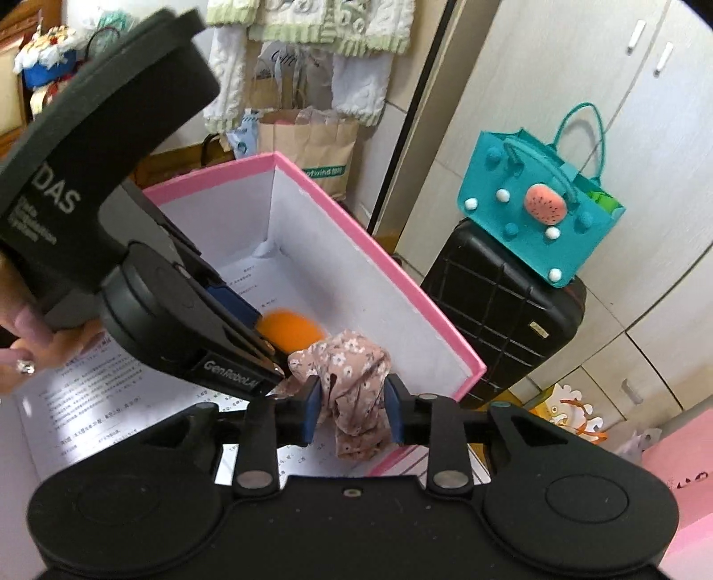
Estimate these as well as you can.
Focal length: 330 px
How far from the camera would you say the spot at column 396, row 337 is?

20.4cm

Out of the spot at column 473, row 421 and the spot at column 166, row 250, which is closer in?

the spot at column 473, row 421

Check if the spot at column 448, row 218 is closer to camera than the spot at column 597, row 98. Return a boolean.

false

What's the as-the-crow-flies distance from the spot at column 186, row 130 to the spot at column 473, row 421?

164.7cm

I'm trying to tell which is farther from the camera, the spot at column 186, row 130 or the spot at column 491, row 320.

the spot at column 186, row 130

